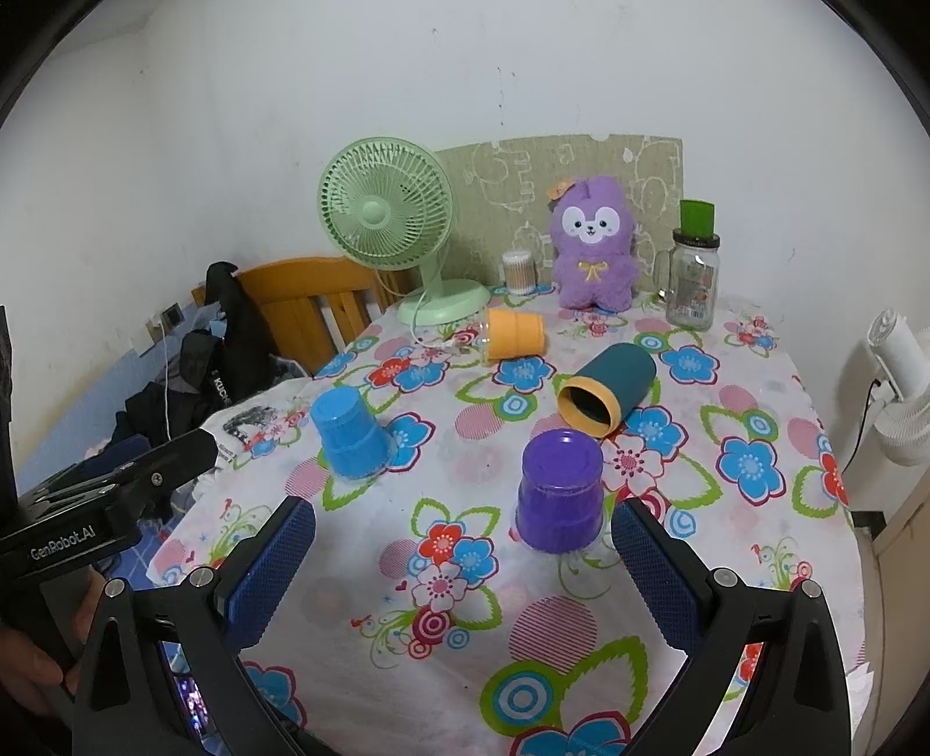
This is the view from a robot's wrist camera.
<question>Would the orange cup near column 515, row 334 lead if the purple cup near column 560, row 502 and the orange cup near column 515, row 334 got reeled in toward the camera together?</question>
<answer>no</answer>
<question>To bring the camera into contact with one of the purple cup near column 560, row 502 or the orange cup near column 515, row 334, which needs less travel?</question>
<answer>the purple cup</answer>
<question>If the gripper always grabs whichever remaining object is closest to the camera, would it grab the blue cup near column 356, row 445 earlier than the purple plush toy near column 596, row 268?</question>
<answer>yes</answer>
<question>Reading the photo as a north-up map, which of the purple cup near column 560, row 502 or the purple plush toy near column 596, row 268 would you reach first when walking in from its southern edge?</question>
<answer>the purple cup</answer>
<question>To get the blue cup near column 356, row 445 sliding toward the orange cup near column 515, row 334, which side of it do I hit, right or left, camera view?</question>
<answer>left</answer>
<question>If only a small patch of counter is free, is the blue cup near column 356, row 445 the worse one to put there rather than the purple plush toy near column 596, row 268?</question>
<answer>no</answer>
